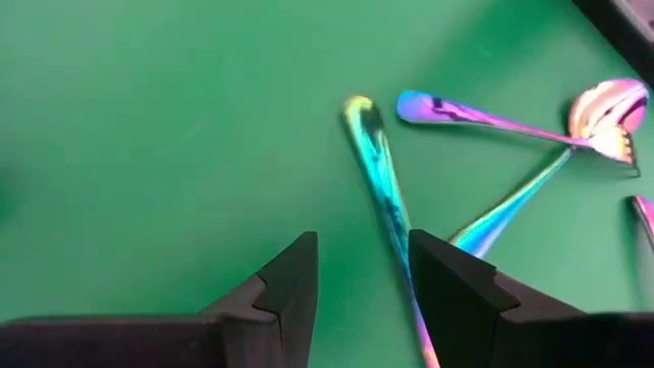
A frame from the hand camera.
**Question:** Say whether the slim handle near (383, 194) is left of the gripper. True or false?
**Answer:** False.

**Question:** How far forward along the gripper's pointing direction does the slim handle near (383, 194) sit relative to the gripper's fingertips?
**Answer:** 4.9 centimeters.

